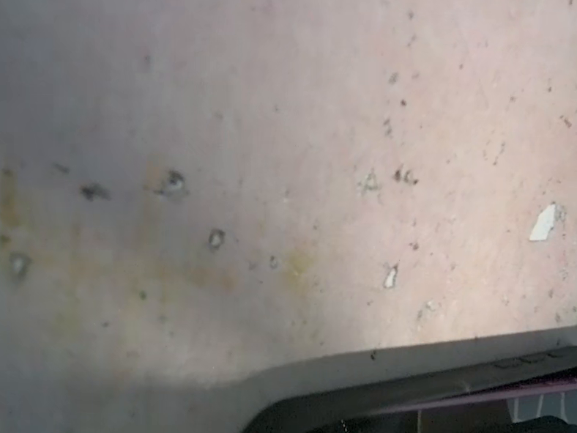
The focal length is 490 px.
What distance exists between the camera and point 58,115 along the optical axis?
0.221 ft

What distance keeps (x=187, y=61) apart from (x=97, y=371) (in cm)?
4.5

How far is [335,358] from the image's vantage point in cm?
10.3

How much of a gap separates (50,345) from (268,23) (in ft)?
0.181

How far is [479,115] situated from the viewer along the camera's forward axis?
4.46 inches

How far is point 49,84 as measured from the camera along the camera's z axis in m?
0.067

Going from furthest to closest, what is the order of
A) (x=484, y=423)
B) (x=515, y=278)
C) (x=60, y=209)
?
(x=515, y=278) > (x=484, y=423) > (x=60, y=209)

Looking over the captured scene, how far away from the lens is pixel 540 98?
4.91 inches

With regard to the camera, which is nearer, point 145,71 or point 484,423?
point 145,71

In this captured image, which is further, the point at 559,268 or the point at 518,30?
the point at 559,268

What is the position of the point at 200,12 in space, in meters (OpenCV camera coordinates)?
(-0.012, -0.026, 0.075)

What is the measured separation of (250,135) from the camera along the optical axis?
83 mm

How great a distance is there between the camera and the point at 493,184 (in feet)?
0.398

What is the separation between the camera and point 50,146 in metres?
0.068

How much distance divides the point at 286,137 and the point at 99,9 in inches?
1.25

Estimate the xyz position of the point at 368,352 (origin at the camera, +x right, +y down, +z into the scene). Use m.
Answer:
(0.018, 0.030, 0.108)

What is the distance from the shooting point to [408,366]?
0.386ft

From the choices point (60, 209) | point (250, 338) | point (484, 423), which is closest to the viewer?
point (60, 209)

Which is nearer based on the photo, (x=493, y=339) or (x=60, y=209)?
(x=60, y=209)

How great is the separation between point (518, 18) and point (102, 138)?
0.092 meters

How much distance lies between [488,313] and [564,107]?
0.054 m

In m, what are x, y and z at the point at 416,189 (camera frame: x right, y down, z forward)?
(0.028, -0.004, 0.106)

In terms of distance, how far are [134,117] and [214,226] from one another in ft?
0.064
